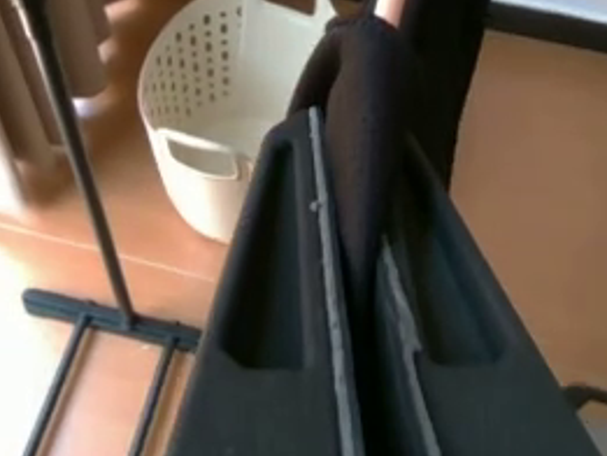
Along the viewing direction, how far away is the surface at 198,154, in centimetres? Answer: It's roughly 117.2 cm from the lens.
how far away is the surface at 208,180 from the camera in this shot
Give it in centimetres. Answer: It's about 120.6 cm away.
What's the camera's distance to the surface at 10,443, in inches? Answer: Somewhere near 49.2 in.
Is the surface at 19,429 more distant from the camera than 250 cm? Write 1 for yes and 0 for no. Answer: 0
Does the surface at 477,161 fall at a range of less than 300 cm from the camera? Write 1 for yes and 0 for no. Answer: 1
